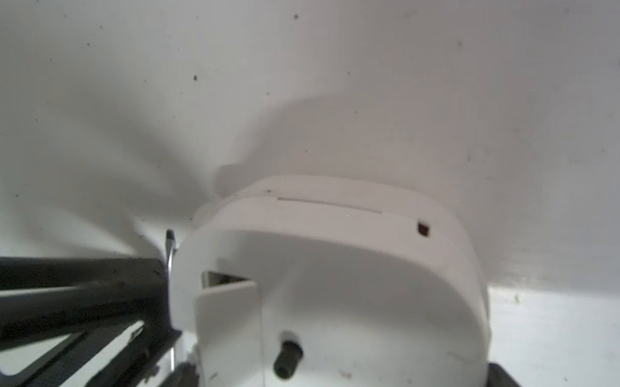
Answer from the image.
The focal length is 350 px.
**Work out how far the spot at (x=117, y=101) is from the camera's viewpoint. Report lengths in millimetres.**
130

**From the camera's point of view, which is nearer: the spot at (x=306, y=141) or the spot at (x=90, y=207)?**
spot at (x=306, y=141)

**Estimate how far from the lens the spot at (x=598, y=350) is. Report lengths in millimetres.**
107

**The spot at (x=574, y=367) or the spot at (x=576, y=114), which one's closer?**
spot at (x=576, y=114)

